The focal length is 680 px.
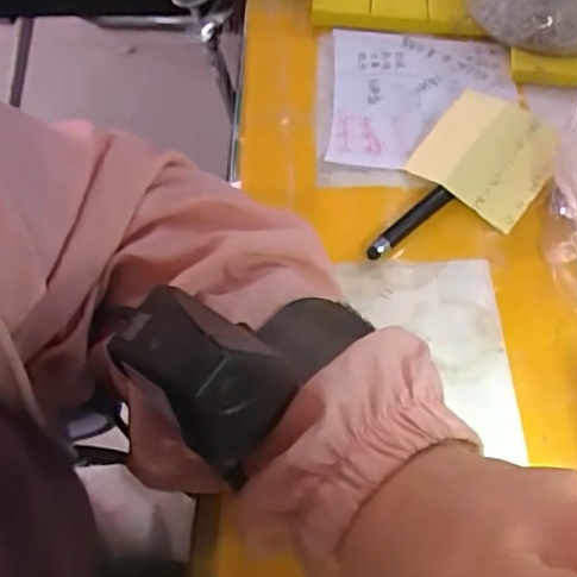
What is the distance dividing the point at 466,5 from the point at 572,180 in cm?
19.8

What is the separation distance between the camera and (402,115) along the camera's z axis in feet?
1.36

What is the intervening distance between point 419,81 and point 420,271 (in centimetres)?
15.1

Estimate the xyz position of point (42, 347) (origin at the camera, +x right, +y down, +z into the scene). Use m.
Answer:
(-0.101, 0.023, 0.301)

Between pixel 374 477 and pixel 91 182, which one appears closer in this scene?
pixel 374 477

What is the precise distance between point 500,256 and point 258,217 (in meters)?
0.14

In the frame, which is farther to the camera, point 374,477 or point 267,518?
point 267,518

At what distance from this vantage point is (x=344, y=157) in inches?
15.81

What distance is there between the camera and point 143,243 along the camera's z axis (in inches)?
11.43

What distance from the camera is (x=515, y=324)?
0.34m

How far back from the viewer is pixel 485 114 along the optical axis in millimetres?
383

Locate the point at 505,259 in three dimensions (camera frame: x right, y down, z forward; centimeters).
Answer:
(11.5, -1.5, 35.5)

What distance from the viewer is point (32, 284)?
10.31 inches

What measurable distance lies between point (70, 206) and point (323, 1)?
276 millimetres

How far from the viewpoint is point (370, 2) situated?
1.520 ft

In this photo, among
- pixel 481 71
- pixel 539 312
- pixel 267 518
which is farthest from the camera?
pixel 481 71

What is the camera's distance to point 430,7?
0.46 m

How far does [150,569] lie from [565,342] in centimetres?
27.2

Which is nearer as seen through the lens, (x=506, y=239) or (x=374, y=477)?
(x=374, y=477)

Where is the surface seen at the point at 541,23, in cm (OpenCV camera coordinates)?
(16.2, -17.0, 40.7)

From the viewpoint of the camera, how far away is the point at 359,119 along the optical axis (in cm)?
41.5

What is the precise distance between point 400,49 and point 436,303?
202 millimetres

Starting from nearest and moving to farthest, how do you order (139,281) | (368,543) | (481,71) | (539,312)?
(368,543)
(139,281)
(539,312)
(481,71)
